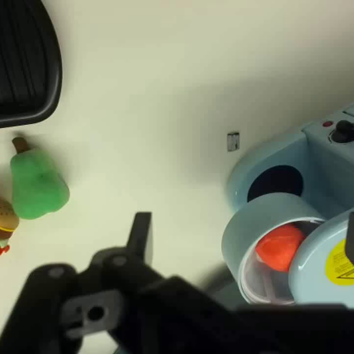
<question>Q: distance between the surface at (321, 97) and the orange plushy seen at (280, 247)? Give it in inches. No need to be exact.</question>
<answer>about 10 in</answer>
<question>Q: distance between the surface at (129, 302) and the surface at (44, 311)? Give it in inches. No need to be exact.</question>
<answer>about 1 in</answer>
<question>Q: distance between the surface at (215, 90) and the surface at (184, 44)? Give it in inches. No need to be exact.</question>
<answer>about 3 in</answer>
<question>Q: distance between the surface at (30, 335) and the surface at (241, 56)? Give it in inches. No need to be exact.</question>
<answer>about 17 in</answer>
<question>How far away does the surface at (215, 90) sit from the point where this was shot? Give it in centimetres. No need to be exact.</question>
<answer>about 46 cm</answer>
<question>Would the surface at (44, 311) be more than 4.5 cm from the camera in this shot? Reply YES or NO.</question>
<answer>YES</answer>
